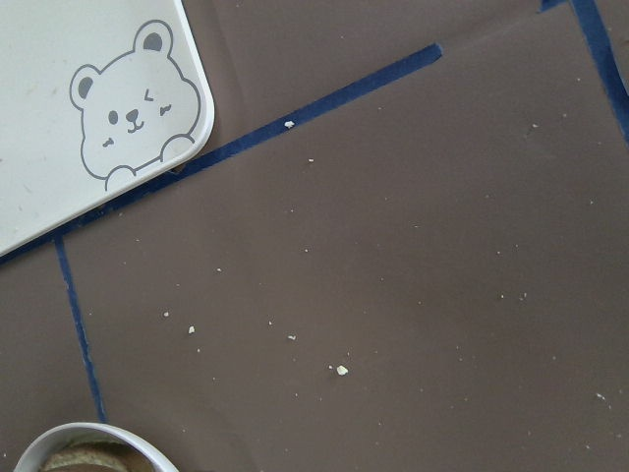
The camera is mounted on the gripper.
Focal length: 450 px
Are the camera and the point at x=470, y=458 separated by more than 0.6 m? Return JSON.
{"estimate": false}
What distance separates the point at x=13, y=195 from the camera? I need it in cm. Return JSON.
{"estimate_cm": 39.1}
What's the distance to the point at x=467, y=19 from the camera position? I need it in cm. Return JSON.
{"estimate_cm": 25.4}
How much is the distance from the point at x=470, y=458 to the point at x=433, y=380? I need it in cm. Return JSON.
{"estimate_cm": 4.7}
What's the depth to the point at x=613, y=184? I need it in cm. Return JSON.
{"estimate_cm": 23.0}
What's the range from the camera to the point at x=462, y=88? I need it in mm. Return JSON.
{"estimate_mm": 256}
